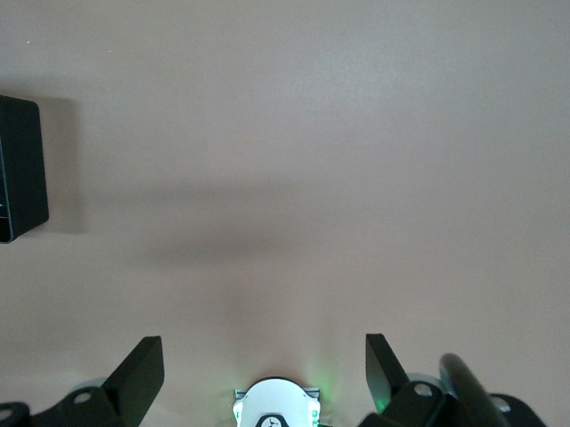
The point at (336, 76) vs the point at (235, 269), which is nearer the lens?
point at (336, 76)

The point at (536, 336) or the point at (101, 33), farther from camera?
point at (536, 336)

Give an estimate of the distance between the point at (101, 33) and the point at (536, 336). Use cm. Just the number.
99.9

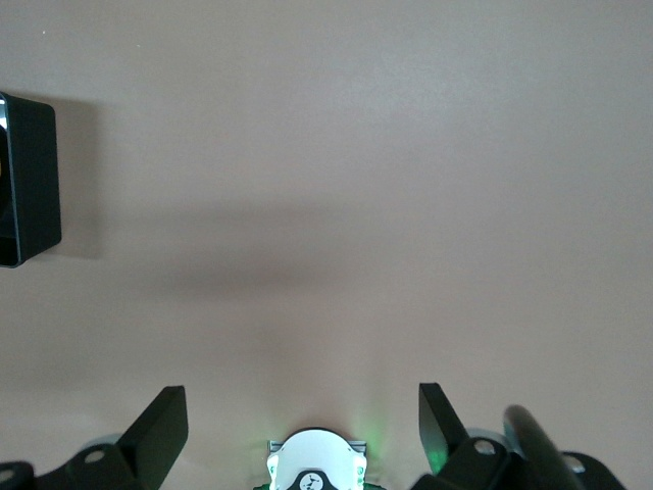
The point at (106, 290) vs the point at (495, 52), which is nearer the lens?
point at (495, 52)

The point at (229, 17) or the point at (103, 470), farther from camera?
point at (229, 17)

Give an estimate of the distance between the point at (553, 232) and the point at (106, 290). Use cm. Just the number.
75.2

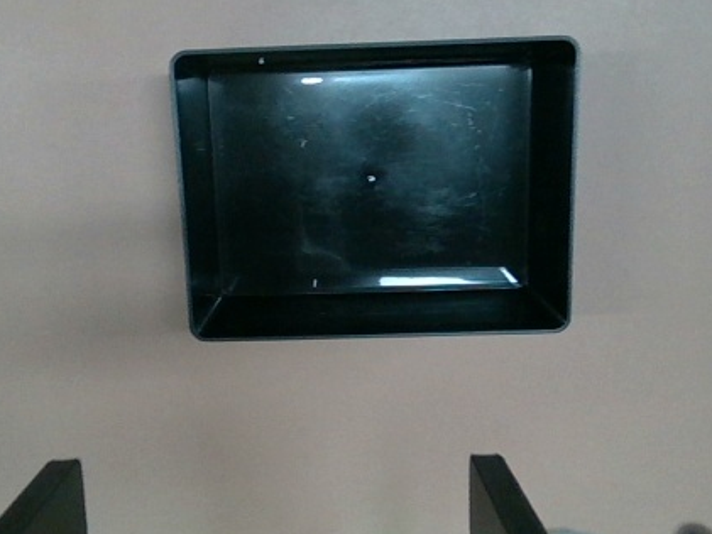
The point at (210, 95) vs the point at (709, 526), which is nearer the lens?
point at (210, 95)

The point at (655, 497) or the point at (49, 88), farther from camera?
point at (655, 497)

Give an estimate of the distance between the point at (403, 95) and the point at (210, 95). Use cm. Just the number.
18.0

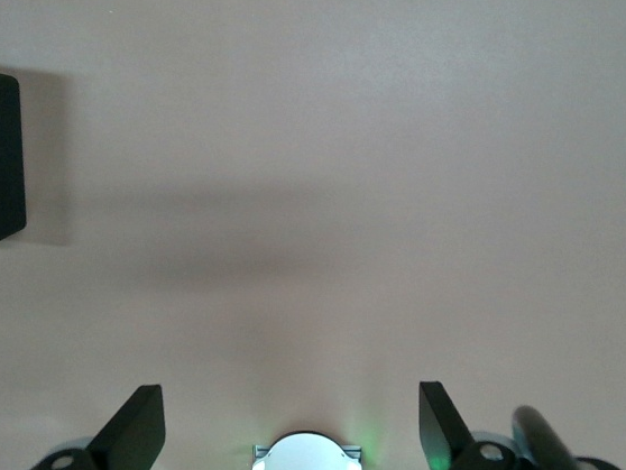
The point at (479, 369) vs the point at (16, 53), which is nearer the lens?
point at (16, 53)

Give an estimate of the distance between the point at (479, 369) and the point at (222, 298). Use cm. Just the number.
42.8

